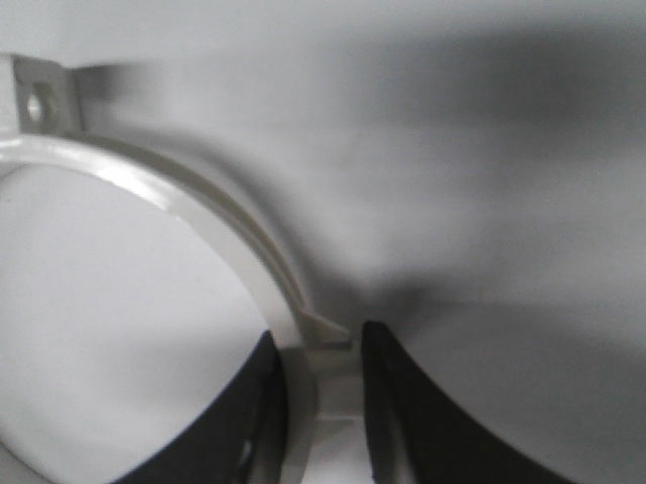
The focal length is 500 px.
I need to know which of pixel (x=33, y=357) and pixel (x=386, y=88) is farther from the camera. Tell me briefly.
Pixel (x=33, y=357), by depth.
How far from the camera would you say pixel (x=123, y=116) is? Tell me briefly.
Roughly 12.6 centimeters from the viewpoint.
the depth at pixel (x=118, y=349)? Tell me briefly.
14.1 centimeters or so.
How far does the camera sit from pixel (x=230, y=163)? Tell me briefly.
About 12.5 centimeters from the camera.
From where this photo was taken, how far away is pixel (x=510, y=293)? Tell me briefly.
It's roughly 12.2 centimeters from the lens.
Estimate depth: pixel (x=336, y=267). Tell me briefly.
12.7 centimeters or so.
